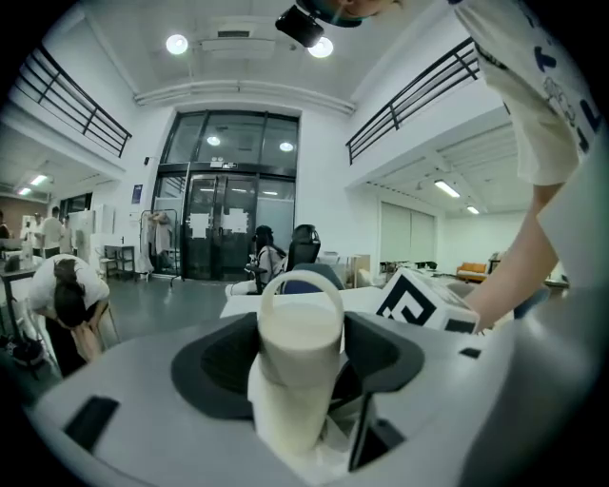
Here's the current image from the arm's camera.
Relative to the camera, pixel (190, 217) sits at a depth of 8.7 feet.
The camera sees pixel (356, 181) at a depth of 9.5 feet.
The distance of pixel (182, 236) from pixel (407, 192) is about 19.7 feet.
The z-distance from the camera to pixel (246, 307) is 1.4 feet.
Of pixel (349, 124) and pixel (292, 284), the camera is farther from pixel (349, 124).
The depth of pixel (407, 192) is 11.8 feet.
